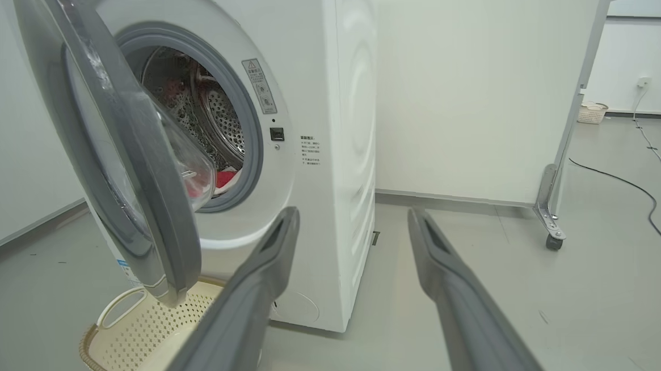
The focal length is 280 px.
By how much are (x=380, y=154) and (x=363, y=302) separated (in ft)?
1.719

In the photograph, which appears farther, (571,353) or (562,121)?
(562,121)

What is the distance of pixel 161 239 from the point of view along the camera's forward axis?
0.275 meters

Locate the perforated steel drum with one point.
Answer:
(224, 108)

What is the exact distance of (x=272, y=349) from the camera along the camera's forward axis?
58.4 cm

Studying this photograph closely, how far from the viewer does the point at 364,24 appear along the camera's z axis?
0.547 meters

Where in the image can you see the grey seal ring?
(255,150)

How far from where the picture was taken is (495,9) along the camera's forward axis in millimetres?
746

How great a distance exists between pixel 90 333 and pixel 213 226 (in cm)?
26.4

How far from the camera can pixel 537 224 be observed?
960 millimetres

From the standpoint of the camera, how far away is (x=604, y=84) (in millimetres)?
2061

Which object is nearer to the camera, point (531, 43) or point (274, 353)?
point (274, 353)

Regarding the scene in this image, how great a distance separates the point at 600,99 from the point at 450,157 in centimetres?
213.9

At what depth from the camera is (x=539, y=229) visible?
3.064 feet

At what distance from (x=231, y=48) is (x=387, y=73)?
59.3 cm

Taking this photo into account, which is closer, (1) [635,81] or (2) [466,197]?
(2) [466,197]

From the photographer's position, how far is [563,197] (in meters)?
1.110

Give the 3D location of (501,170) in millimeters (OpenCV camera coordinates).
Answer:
(568, -52, 918)

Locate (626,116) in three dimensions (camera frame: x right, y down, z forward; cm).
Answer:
(235.8, -55.7, 211.6)
